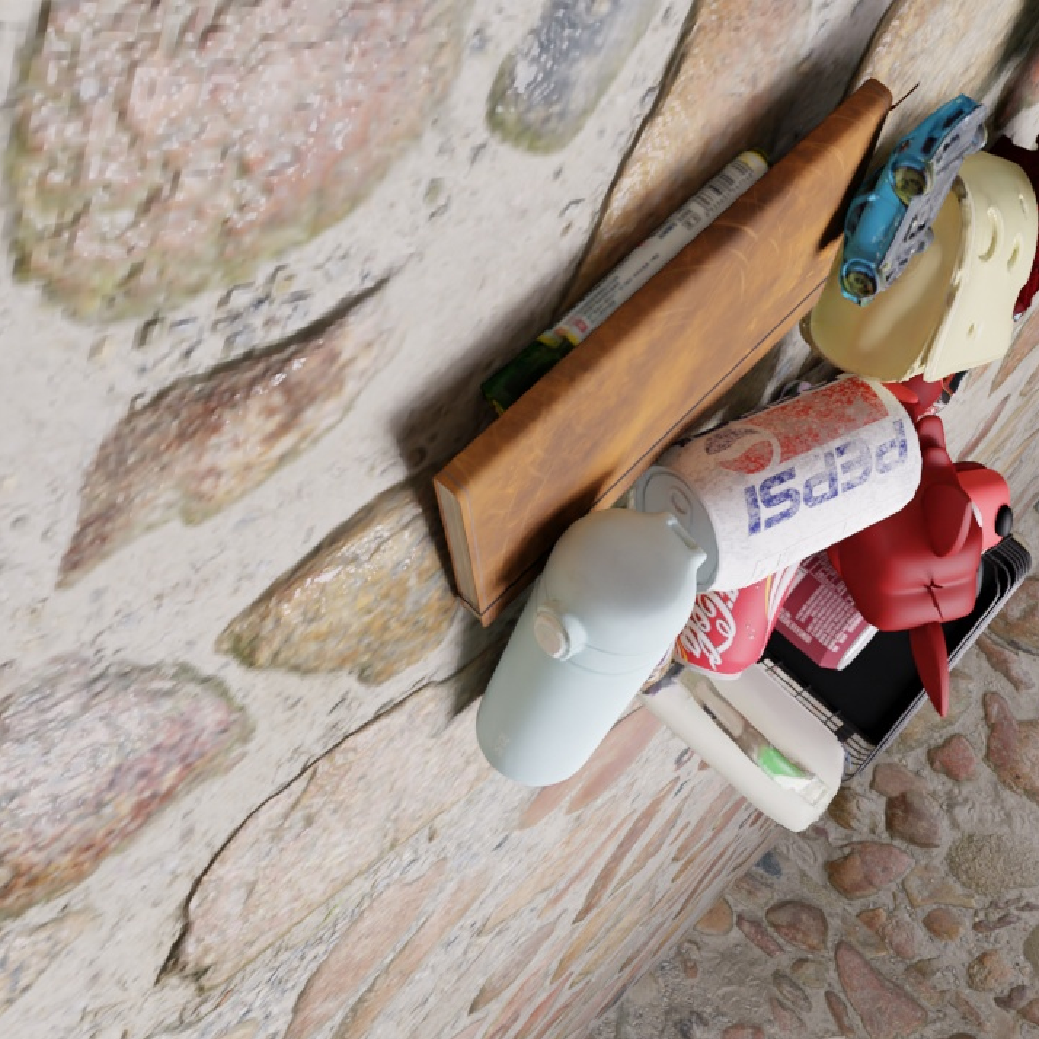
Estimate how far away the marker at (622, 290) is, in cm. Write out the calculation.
Opposite edges: (487, 403), (762, 154)
Real size parallel to the image plane ≈ 13.8 cm
Size in pixels = √((762 − 487)² + (403 − 154)²) = 371 px
Focal length ≈ 1340 px
Distance = focal length × real size ÷ size in pixels = 1340 × 13.8 ÷ 371 = 49.8 cm
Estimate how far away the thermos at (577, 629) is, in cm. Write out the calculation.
Opposite edges: (659, 512), (514, 781)
Real size parallel to the image plane ≈ 14.4 cm
Size in pixels = √((659 − 514)² + (781 − 512)²) = 306 px
Distance = focal length × real size ÷ size in pixels = 1340 × 14.4 ÷ 306 = 63.1 cm
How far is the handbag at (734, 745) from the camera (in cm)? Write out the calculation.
Opposite edges: (672, 664), (829, 805)
Real size parallel to the image plane ≈ 13.9 cm
Size in pixels = √((829 − 672)² + (805 − 664)²) = 211 px
Distance = focal length × real size ÷ size in pixels = 1340 × 13.9 ÷ 211 = 88.3 cm
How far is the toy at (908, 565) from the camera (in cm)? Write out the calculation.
Opposite edges: (921, 376), (945, 715)
Real size parallel to the image plane ≈ 20.4 cm
Size in pixels = √((945 − 921)² + (715 − 376)²) = 340 px
Distance = focal length × real size ÷ size in pixels = 1340 × 20.4 ÷ 340 = 80.4 cm
